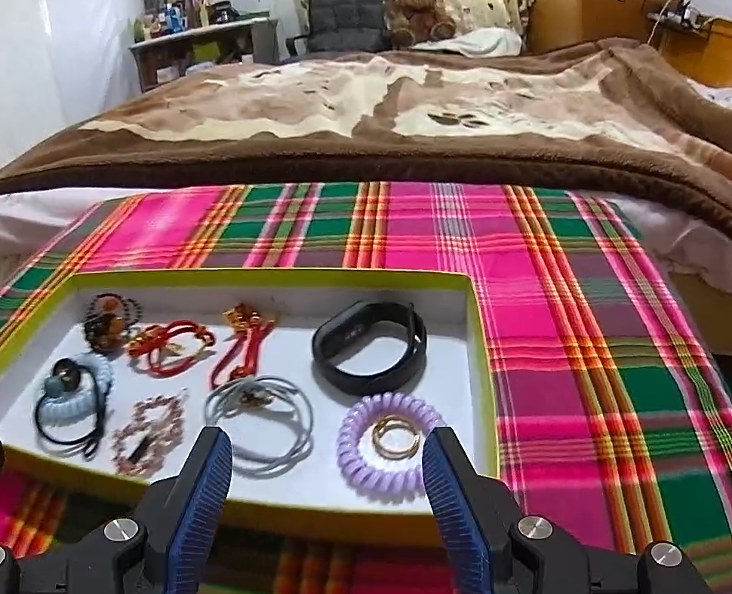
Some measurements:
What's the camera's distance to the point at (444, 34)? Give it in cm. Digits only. 219.1
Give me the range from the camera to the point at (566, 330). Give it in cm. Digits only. 26.7
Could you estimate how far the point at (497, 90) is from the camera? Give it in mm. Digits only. 1179
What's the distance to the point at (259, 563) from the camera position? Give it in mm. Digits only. 160
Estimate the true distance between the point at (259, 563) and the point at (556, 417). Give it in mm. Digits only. 155
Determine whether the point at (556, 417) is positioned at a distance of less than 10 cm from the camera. no
